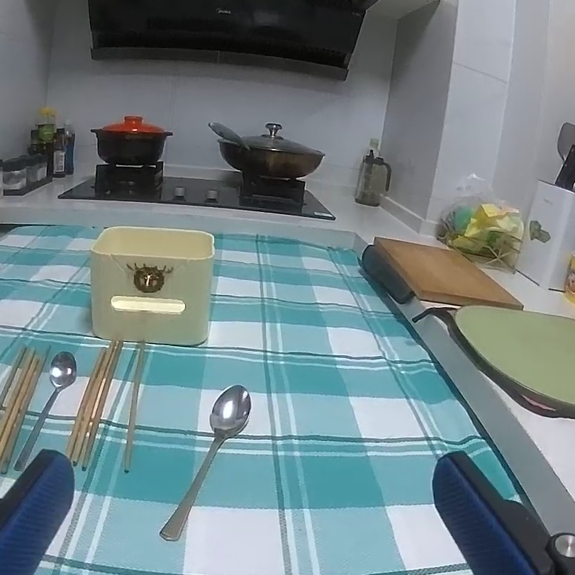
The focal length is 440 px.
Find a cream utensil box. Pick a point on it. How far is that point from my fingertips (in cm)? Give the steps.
Where the fingertips would meet: at (255, 443), depth ≈ 12.9 cm
Cream utensil box: at (150, 278), depth ≈ 52.7 cm
Forward = object depth - fingertip depth = 52.7 - 12.9 = 39.8 cm
Right of the fingertips ≈ -12.5 cm
Down from the fingertips ≈ -9.2 cm
Distance = sqrt(forward^2 + right^2 + down^2) = sqrt(39.8^2 + (-12.5)^2 + (-9.2)^2) = 42.7 cm
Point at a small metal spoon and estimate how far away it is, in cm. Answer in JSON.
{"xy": [64, 369], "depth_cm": 46.5}
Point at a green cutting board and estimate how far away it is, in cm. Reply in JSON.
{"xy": [560, 362], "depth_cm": 49.4}
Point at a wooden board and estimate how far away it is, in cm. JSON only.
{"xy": [437, 272], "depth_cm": 75.4}
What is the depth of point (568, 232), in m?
0.80
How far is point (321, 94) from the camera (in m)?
1.39
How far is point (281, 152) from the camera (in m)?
1.11
